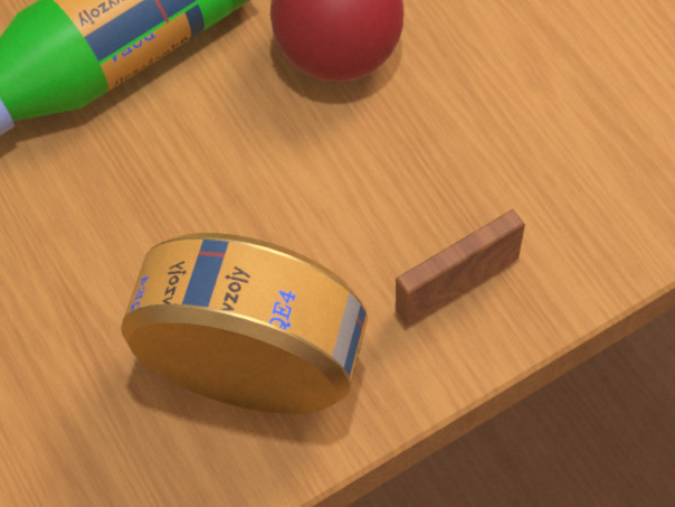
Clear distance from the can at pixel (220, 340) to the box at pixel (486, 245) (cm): 2.1 centimetres
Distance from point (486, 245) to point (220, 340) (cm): 11.6 centimetres
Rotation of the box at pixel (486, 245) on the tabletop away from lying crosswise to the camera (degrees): 32°
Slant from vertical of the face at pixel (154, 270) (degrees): 44°
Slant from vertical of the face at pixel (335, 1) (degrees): 65°
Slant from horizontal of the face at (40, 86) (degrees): 60°
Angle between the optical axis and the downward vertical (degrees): 26°
